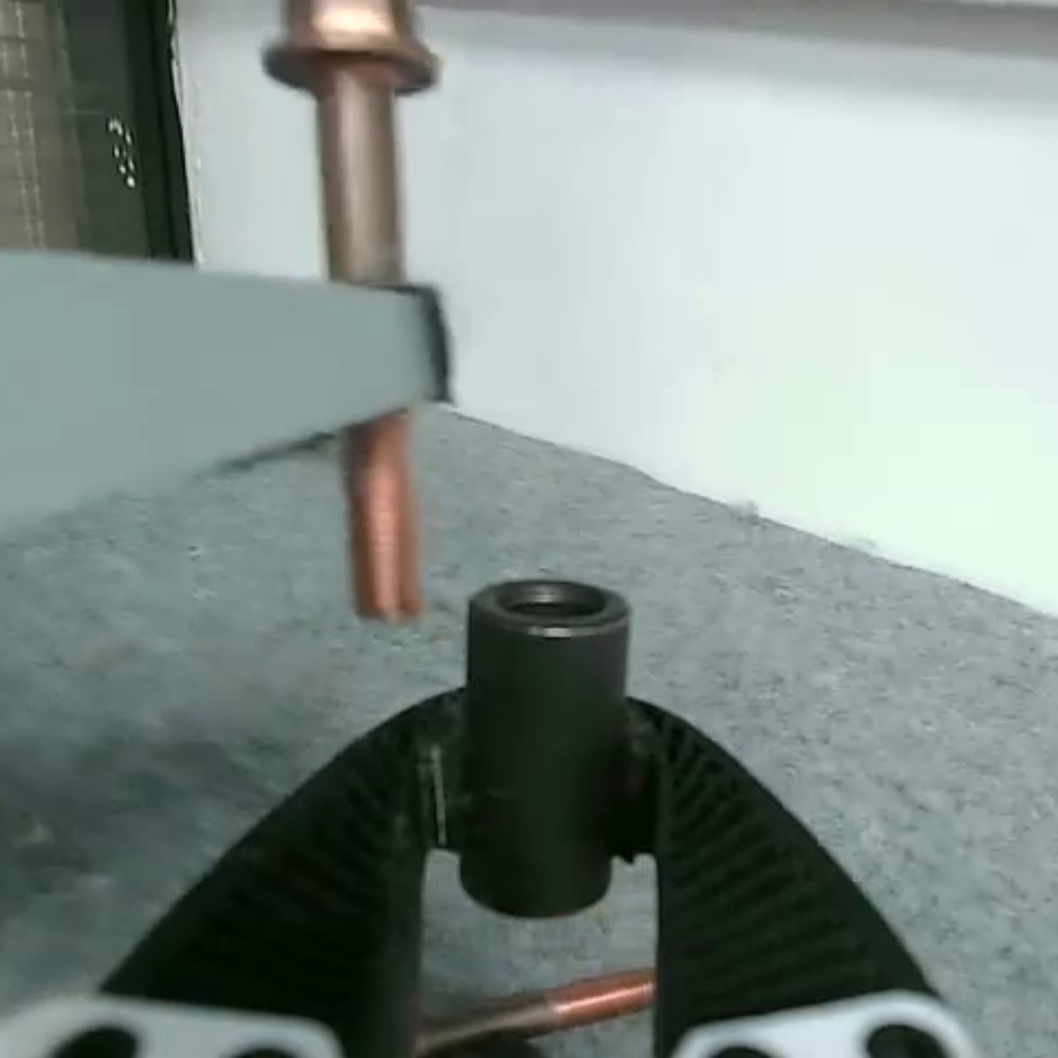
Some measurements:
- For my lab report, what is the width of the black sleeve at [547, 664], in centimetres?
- Probably around 2.0 centimetres.
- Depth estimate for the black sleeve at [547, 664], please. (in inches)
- Maybe 4.3 inches.
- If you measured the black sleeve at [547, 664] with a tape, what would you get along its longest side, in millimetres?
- It comes to about 40 millimetres.
